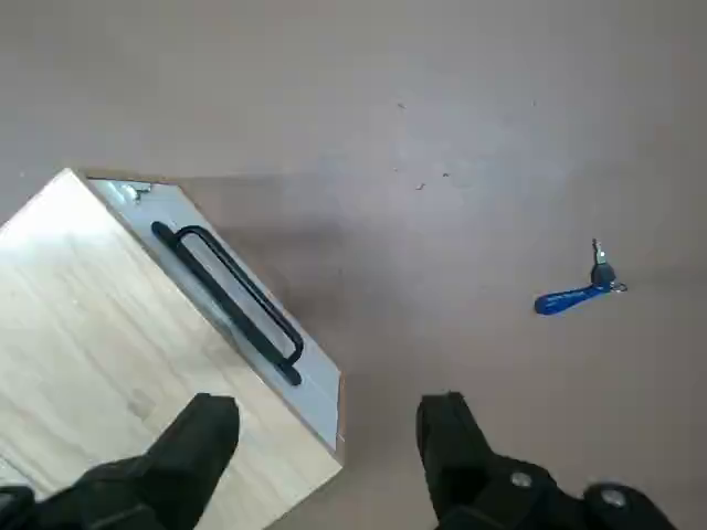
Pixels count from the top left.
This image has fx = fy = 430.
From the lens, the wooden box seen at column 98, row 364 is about 36.7 cm away.
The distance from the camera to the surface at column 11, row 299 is 35.6 cm.
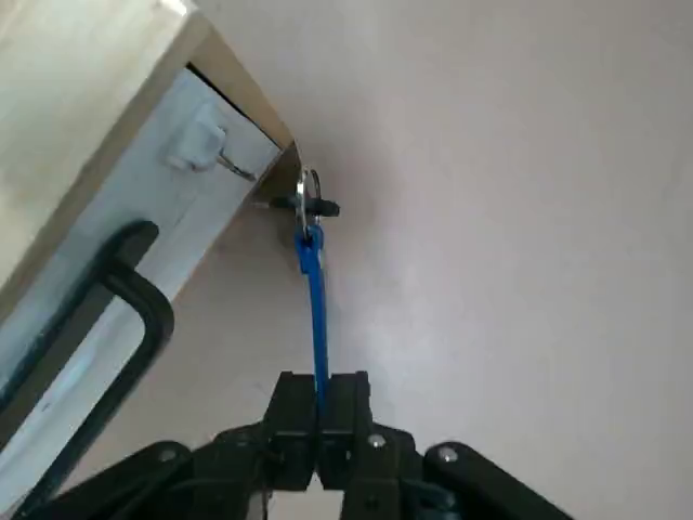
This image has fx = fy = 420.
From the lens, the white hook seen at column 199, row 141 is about 14.6 cm away.
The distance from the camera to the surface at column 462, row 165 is 31.4 cm.
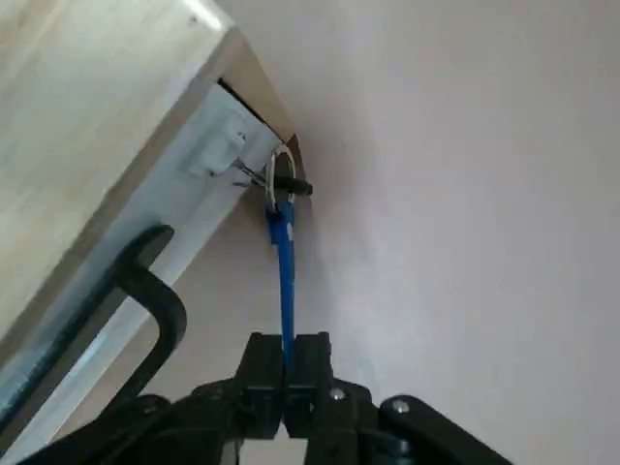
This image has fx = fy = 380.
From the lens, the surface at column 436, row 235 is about 30.1 cm away.
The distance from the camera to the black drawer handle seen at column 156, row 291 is 14.3 cm.
